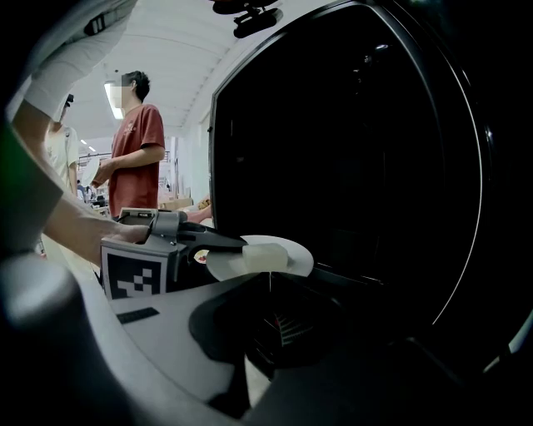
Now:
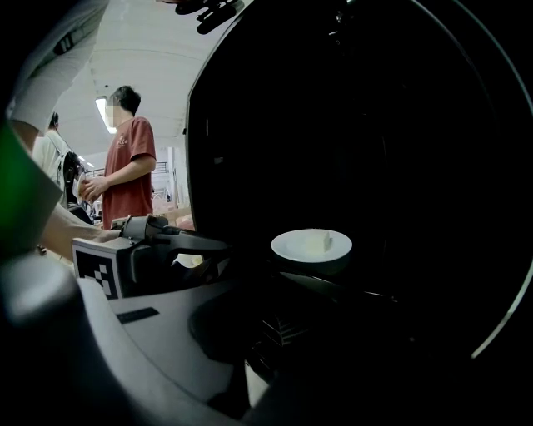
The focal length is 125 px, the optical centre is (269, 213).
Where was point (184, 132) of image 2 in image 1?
[210, 130]
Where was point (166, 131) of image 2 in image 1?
[172, 120]
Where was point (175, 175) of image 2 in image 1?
[177, 165]
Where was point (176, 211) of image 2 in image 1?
[177, 202]
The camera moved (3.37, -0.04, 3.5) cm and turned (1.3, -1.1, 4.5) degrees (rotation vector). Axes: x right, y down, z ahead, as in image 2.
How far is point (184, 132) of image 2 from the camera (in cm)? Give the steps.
In image 1: (210, 130)
Lens distortion: too large to triangulate
Depth ≈ 19.3 cm
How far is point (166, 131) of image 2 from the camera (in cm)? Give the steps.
In image 1: (172, 120)
Lens distortion: too large to triangulate
Depth ≈ 245.8 cm
